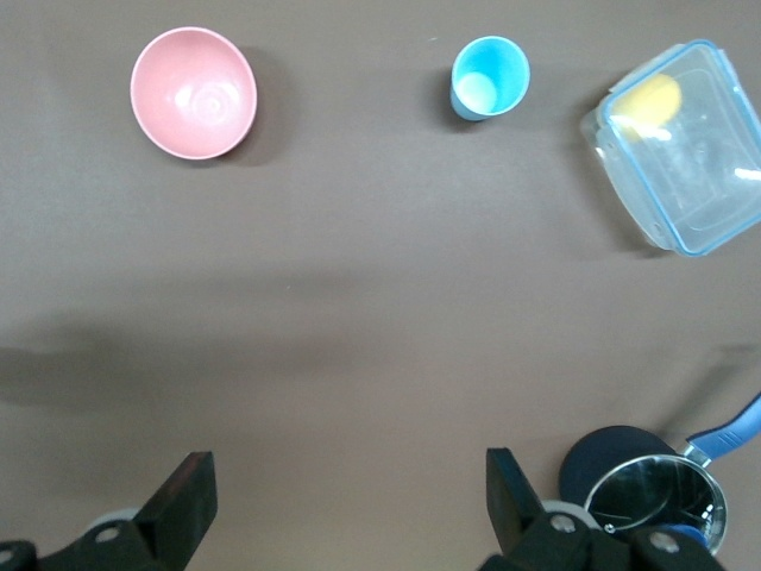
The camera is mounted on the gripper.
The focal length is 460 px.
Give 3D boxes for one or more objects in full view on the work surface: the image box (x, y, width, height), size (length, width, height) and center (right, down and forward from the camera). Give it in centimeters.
blue cup: [451, 36, 79, 85]; [7.6, 7.4, 7.2]; [11.2, -21.7, 49.8] cm
pink bowl: [131, 27, 126, 132]; [13.1, 12.6, 4.9]; [-20.1, -20.9, 51.2] cm

